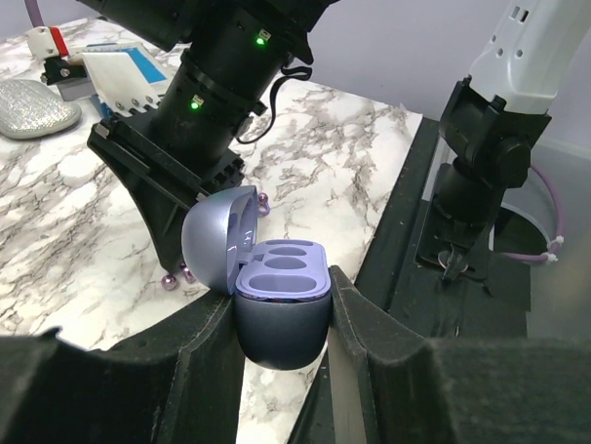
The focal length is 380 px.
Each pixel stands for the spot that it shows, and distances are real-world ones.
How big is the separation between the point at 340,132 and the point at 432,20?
235 millimetres

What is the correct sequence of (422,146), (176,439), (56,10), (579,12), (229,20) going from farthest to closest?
(56,10)
(422,146)
(579,12)
(229,20)
(176,439)

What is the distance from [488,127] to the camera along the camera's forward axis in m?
0.32

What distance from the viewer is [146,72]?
22.04 inches

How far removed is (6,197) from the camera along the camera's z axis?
383 millimetres

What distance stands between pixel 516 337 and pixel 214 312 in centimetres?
32.2

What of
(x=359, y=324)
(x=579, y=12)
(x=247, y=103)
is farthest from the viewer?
(x=579, y=12)

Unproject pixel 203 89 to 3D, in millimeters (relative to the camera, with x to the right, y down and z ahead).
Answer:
(-57, -82, 237)

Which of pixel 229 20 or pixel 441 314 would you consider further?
pixel 441 314

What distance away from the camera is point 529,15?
28.1cm

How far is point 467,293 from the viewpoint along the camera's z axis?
356 millimetres

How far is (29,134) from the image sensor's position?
0.45 metres

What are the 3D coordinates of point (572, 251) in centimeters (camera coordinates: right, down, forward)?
(31.3, 3.3, 41.9)

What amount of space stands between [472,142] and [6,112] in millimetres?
525

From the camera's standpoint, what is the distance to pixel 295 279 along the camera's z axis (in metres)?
0.11

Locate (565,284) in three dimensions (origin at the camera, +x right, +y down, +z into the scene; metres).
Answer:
(0.276, 0.064, 0.379)

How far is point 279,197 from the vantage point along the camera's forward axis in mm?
432

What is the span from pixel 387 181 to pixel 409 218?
6.6cm

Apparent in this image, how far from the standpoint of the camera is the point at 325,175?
47.5 centimetres

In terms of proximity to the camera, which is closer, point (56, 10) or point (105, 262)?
point (105, 262)

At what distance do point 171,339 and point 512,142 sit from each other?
337 mm

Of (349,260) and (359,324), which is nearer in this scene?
(359,324)

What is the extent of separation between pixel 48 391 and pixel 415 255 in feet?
1.25
